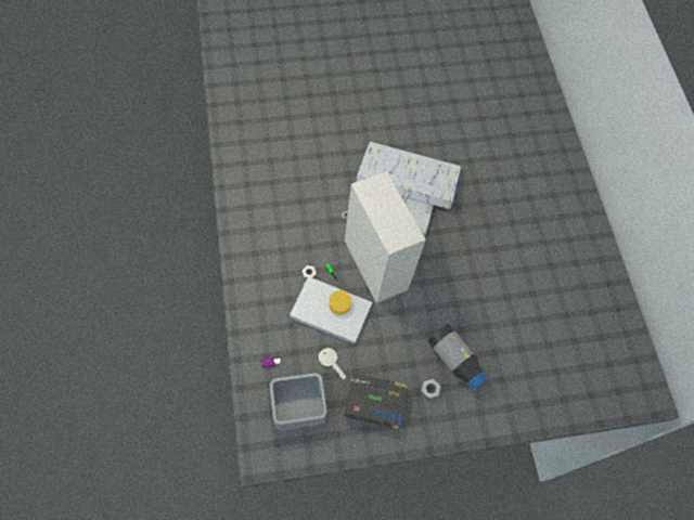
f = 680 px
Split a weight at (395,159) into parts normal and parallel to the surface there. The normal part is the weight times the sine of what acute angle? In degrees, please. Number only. 77
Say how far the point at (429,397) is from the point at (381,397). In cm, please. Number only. 8
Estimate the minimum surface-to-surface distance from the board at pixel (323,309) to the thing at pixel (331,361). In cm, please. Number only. 2
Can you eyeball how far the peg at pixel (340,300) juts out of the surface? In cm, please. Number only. 2
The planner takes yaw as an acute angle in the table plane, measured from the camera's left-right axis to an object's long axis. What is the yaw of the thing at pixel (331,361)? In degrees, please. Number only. 52
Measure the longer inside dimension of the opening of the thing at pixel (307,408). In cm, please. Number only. 7
